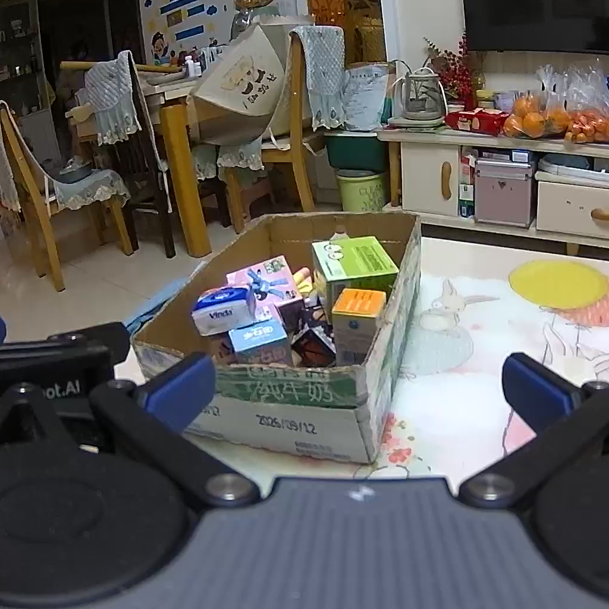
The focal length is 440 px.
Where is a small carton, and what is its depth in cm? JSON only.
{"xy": [358, 309], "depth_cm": 31.9}
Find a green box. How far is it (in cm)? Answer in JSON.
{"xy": [358, 263], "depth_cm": 40.9}
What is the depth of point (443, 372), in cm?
42.0
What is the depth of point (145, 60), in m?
2.67
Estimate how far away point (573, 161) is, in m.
1.40
